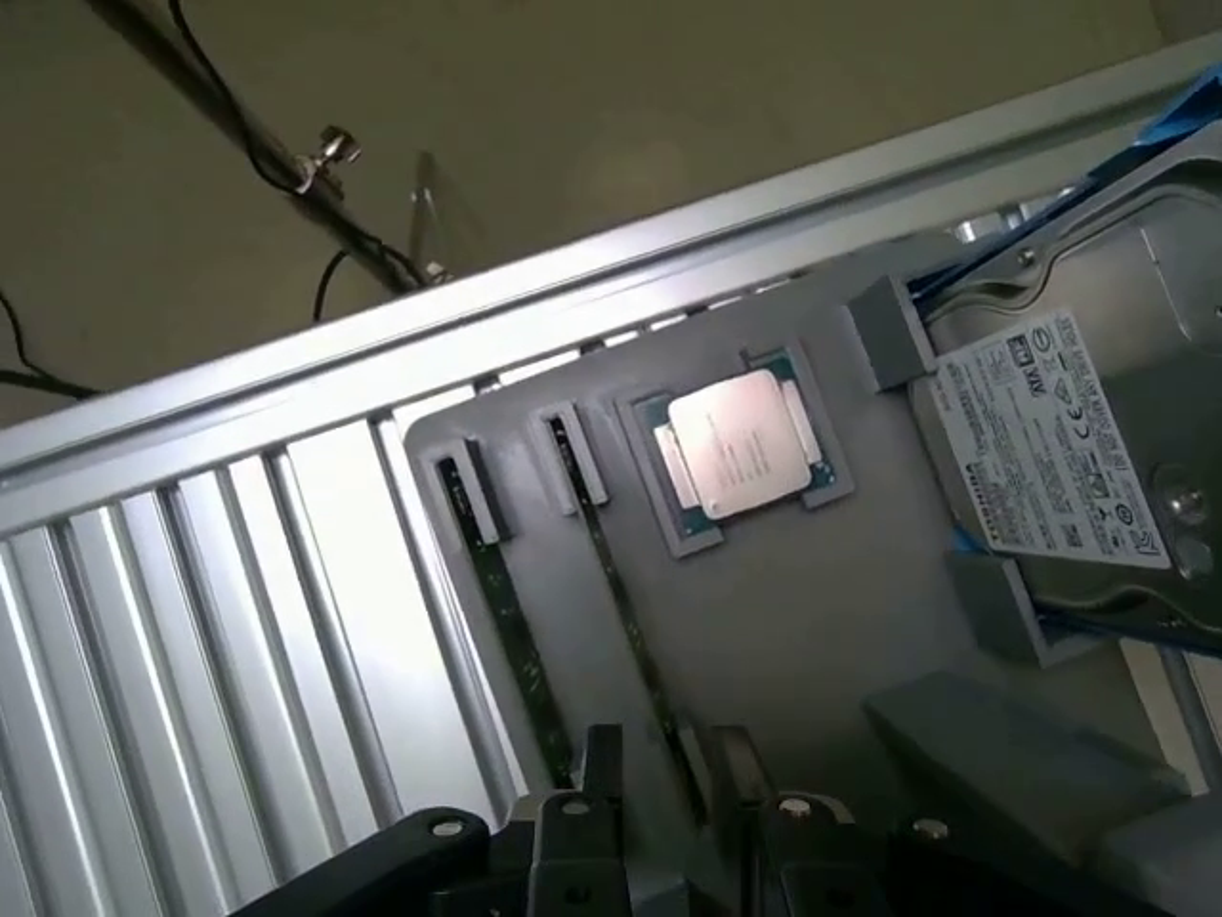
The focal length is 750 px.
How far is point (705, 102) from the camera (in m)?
1.185
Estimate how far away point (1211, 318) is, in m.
0.129
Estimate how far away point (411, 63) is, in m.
1.195
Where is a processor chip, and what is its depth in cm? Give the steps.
Pixel: (745, 449)
Endpoints: (722, 383), (767, 501)
Span in pixels = √((767 − 722)² + (501 − 383)²) = 126 px
Real span ≈ 4.1 cm
Depth = focal length × real span ÷ span in pixels = 750 × 4.1 ÷ 126 = 24.4 cm
